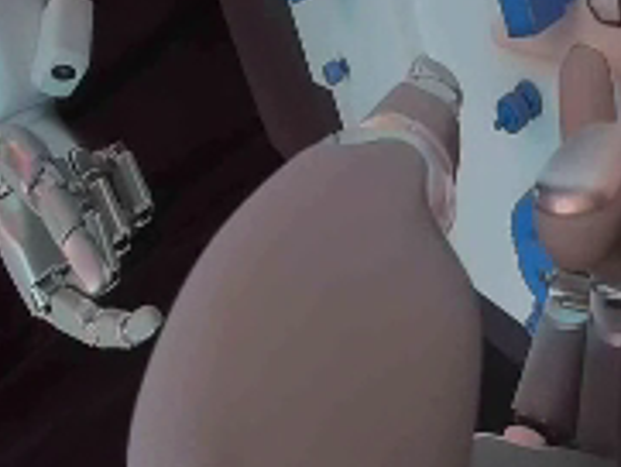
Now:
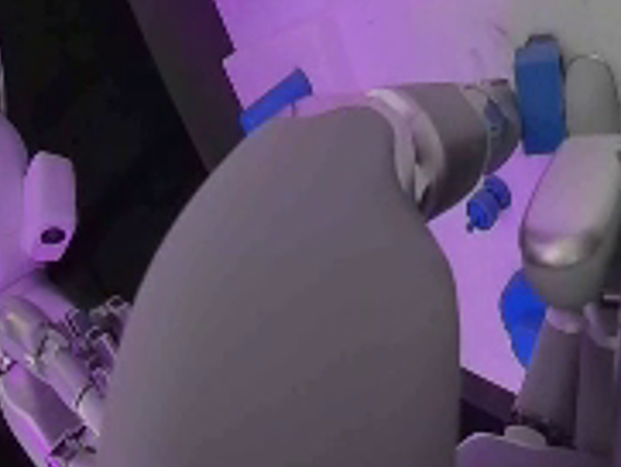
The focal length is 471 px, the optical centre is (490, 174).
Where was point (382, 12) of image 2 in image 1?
out of view
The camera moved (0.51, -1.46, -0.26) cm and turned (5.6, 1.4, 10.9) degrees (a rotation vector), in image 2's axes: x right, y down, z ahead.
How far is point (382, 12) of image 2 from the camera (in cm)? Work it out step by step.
In image 1: out of view, so can't triangulate
Depth ≈ 17.8 cm
